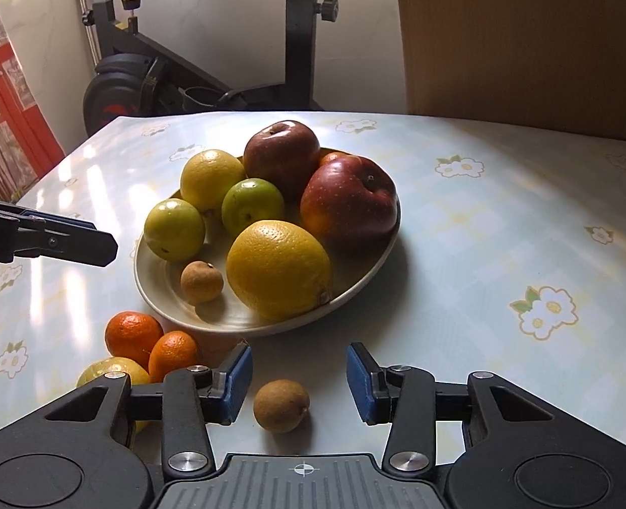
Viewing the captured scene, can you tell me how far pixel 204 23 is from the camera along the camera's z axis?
103.6cm

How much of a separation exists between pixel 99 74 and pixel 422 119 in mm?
1013

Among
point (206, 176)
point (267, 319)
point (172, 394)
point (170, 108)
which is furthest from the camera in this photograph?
point (170, 108)

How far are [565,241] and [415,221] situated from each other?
4.84 inches

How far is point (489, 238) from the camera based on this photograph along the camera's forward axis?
0.26 m

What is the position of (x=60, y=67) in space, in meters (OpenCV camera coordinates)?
(-0.915, -0.693, 1.017)

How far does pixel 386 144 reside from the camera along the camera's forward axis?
371 millimetres

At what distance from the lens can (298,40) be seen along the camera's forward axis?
735 millimetres

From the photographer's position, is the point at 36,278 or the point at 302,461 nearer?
the point at 302,461

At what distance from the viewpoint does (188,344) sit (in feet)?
0.66

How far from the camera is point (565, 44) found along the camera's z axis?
1.012 ft

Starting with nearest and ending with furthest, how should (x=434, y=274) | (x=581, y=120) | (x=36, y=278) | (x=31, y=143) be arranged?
(x=434, y=274), (x=36, y=278), (x=581, y=120), (x=31, y=143)

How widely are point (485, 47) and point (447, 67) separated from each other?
5.6 cm

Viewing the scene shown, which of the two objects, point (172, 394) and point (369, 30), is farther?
point (369, 30)

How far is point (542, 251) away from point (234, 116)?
0.42 m

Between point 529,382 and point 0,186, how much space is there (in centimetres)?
102.3

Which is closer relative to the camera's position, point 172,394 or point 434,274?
point 172,394

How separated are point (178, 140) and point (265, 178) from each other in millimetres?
252

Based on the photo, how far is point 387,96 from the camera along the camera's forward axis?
1.07 metres

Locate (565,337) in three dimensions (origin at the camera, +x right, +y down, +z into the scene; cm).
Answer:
(15.5, 5.0, 18.8)

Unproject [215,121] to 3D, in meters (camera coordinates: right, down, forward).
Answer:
(-0.136, -0.188, 0.495)

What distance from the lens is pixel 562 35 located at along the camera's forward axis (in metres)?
0.30

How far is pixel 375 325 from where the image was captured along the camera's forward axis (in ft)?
0.73
